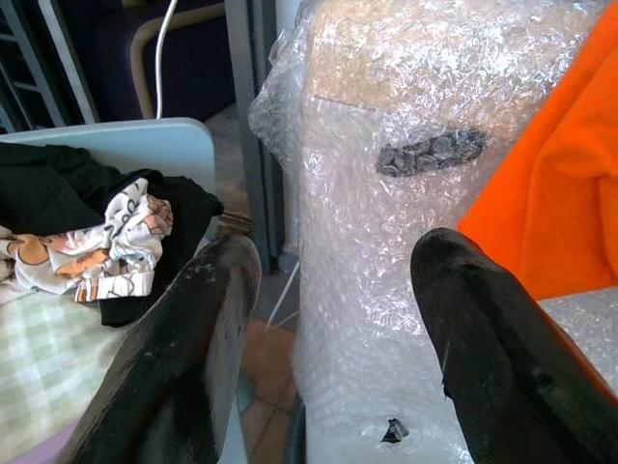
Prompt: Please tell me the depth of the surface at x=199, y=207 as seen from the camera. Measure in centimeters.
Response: about 40.1 cm

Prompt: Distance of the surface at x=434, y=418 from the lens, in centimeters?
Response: about 28.9 cm

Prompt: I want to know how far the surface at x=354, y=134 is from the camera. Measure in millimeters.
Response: about 221 mm

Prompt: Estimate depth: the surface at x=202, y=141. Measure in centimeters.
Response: about 49.2 cm

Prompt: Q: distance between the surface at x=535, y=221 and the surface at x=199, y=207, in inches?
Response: about 12.6 in

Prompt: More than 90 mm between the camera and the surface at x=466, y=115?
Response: yes

